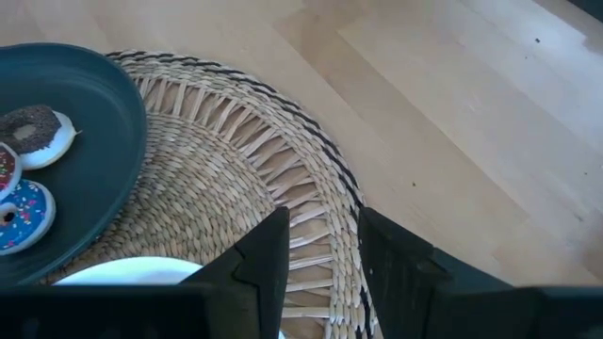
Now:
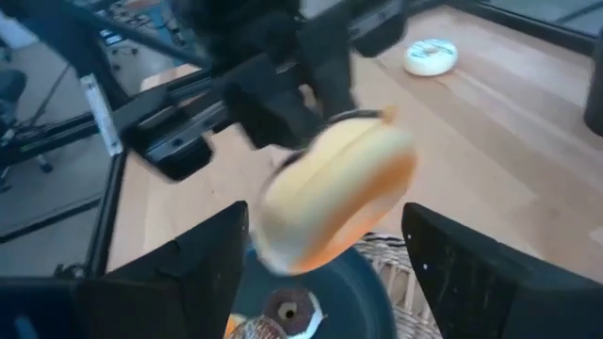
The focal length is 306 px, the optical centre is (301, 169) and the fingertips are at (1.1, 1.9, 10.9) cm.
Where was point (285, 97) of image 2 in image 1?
out of view
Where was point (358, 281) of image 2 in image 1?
[116, 92]
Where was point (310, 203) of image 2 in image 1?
out of view
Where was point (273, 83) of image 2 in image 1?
out of view
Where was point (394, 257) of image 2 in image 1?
[165, 72]
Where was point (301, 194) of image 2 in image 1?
out of view
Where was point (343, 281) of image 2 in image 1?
[99, 94]
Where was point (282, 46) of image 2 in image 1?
out of view
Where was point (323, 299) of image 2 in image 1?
[74, 117]
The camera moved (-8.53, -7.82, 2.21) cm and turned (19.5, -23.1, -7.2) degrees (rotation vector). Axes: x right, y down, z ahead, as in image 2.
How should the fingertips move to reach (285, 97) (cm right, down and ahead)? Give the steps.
In image 1: out of view, so can't triangulate
Estimated depth ≈ 15.0 cm
Right of the camera = (x - centre x) * depth / focal length = (285 - 301) * 15.0 / 306 = -0.8 cm
Down from the camera = (y - centre y) * depth / focal length = (97 - 169) * 15.0 / 306 = -3.5 cm
From the fingertips = (right, down, depth) - fingertips = (-0.8, -3.5, 15.0) - (1.1, 1.9, 10.9) = (-1.9, -5.4, 4.1) cm
Would closing now pinch that exact spot? no
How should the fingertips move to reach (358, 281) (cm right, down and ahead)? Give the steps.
In image 1: (116, 92)
Lens distortion: small
With the camera's turn undone = (116, 92) rotated by (-19.5, 23.1, 7.2) degrees = (264, 190)
Shift in x = 264 - 358 = -94 px
Pixels from centre = 264 - 301 = -37 px
Depth = (focal length * move right - pixels from centre * move ahead) / shift = (306 * (-8.53) - (-37) * 2.21) / (-94) = (-2610.18 - (-81.77)) / (-94) = -2528.41 / (-94) = 26.9 cm
Right of the camera = (x - centre x) * depth / focal length = (358 - 301) * 26.9 / 306 = 5.0 cm
Down from the camera = (y - centre y) * depth / focal length = (281 - 169) * 26.9 / 306 = 9.8 cm
From the fingertips = (right, down, depth) - fingertips = (5.0, 9.8, 26.9) - (1.1, 1.9, 10.9) = (3.9, 7.9, 16.0) cm
Would closing now pinch that exact spot? no
